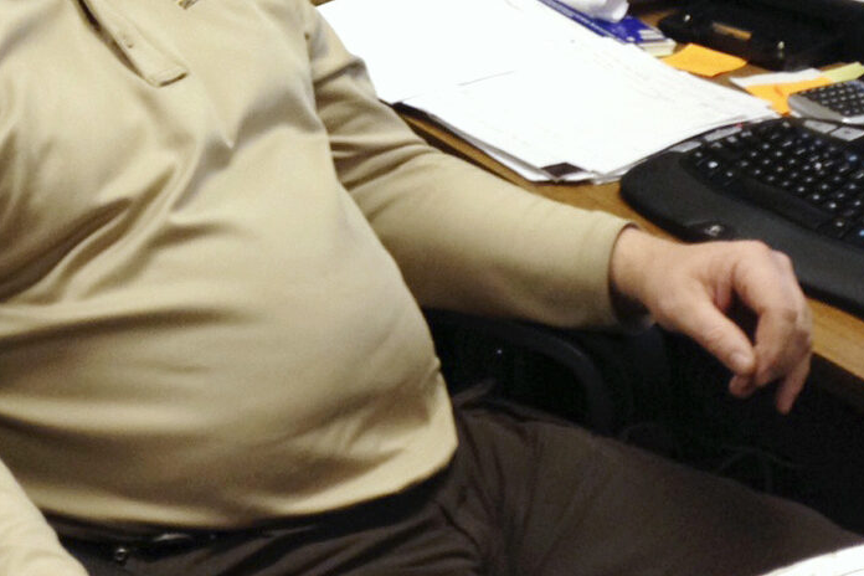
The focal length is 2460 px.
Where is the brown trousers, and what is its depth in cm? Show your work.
Position in the image: (487, 555)
Edges: (99, 550), (857, 538)
Size in pixels = √((857 − 99)² + (550 − 538)²) = 758 px
Actual size ≈ 51.8 cm
Distance = focal length × actual size ÷ size in pixels = 2460 × 51.8 ÷ 758 = 168.1 cm
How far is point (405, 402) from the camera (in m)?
1.732
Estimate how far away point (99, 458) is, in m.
1.628
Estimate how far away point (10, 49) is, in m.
1.672
